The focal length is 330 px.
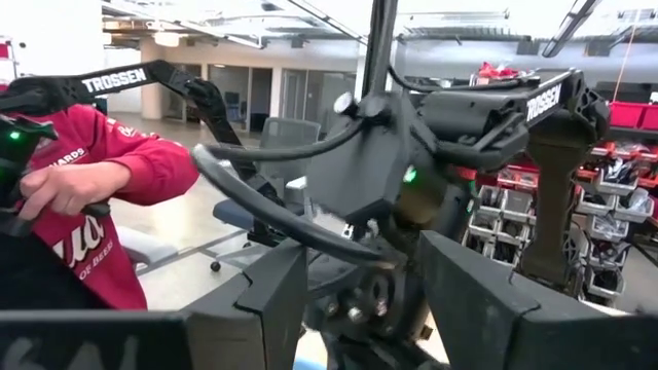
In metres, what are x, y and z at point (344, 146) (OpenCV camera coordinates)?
(0.009, -0.024, 0.195)

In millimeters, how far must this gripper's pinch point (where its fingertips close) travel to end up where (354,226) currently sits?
87

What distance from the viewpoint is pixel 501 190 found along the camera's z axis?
2.122 m

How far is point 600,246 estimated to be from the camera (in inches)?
73.30

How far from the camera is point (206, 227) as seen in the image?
293.9cm

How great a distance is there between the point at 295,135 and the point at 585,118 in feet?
6.857

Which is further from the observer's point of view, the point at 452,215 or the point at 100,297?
the point at 100,297

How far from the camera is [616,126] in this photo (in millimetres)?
1748

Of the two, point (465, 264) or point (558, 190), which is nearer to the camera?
point (465, 264)

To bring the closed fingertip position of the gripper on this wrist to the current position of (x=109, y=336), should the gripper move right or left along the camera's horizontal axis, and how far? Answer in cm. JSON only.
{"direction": "left", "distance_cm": 3.4}

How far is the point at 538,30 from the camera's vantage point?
4435mm

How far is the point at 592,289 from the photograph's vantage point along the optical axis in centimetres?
184.8

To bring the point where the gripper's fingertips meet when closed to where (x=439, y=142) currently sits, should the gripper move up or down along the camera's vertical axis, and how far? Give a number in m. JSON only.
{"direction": "up", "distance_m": 0.048}

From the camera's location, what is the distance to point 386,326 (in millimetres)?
208

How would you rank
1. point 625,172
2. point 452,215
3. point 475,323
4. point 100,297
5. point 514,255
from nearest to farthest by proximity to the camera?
point 475,323 → point 452,215 → point 100,297 → point 625,172 → point 514,255

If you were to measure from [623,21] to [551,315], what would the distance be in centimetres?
562.5

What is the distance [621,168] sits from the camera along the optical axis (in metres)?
1.738

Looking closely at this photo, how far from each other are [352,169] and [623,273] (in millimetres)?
2360

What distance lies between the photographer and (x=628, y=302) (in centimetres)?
218.8

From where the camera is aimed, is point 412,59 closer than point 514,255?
No

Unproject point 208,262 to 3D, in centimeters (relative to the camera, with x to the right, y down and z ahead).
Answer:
(-86.4, 53.4, 235.1)

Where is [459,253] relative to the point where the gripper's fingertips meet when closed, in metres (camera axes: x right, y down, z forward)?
(0.023, -0.001, -0.024)

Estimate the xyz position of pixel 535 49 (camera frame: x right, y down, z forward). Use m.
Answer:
(2.952, -1.979, 4.738)

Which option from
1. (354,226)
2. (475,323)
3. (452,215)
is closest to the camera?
(475,323)

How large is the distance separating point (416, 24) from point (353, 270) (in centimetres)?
542.5

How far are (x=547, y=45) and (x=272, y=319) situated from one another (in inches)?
226.86

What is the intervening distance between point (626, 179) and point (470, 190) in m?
2.094
